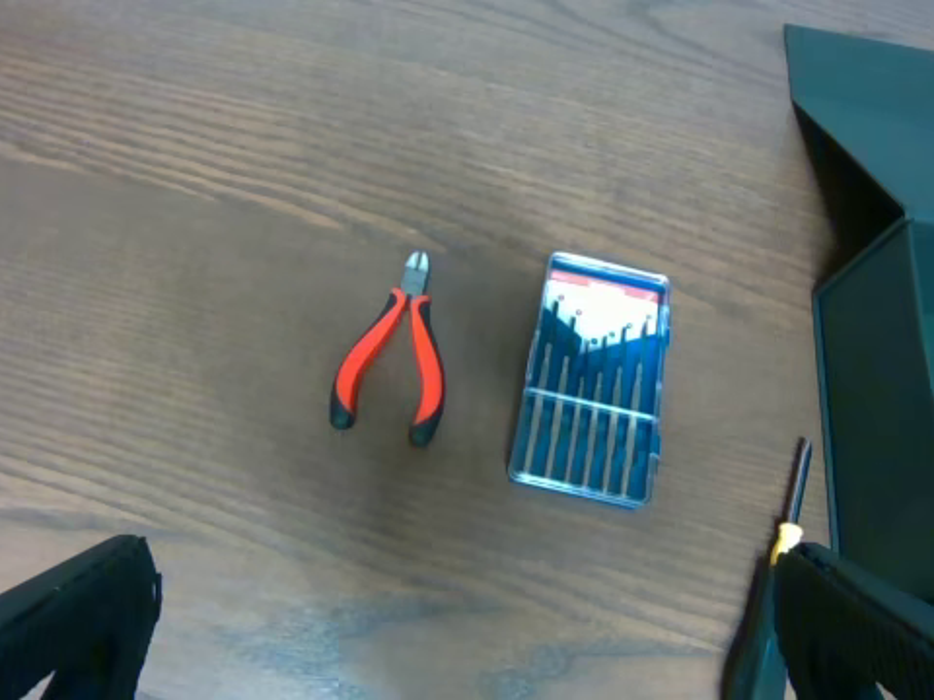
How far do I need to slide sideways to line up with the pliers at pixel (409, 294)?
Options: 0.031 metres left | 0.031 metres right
0.031 metres left
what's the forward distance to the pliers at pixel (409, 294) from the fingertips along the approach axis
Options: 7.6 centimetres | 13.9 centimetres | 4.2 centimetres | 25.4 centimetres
25.4 centimetres
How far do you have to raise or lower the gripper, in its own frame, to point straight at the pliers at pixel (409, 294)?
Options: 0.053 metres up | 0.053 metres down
0.053 metres down
